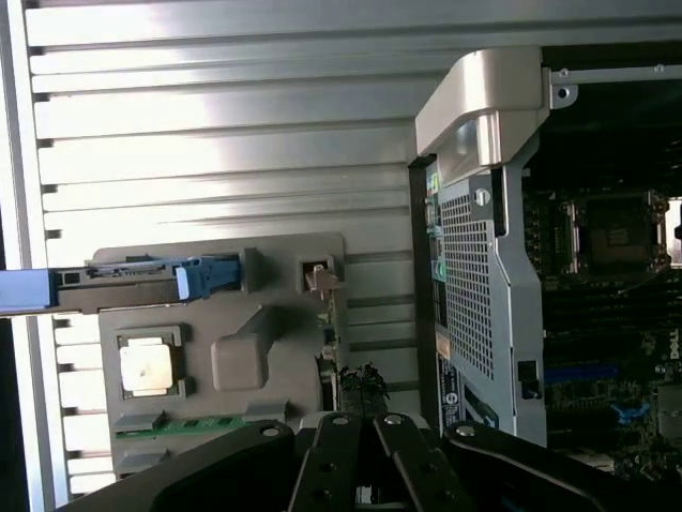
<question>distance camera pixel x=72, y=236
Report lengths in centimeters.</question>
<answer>37.1 centimeters</answer>
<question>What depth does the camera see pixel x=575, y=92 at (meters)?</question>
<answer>0.214 meters</answer>
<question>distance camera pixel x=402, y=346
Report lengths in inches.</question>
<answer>15.0 inches</answer>
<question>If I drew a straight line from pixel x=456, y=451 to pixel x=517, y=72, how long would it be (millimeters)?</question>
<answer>186 millimeters</answer>
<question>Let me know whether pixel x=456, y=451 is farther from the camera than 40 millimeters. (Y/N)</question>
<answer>Y</answer>
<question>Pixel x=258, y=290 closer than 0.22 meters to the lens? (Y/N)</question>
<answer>N</answer>
